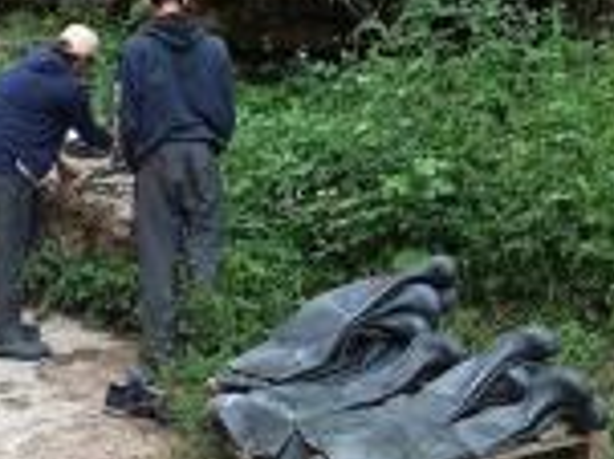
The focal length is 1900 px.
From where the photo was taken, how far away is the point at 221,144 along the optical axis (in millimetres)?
7898

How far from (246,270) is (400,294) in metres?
1.15

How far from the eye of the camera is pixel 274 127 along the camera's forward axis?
8.84m

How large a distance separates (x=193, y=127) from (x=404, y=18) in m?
1.74

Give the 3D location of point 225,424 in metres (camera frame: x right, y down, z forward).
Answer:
(-0.28, 0.67, 6.50)

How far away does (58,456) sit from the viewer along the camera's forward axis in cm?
719

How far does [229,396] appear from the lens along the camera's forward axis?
6613mm

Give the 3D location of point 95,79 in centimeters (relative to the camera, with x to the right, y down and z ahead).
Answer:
(-116, -83, 1037)

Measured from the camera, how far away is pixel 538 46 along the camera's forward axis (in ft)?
29.4

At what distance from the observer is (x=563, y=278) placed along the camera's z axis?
24.3 feet

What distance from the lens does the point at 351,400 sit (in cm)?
652

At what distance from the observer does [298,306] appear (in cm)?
775

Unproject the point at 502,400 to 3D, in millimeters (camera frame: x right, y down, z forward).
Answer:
(643, 570, 6427)

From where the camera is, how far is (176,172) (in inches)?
305
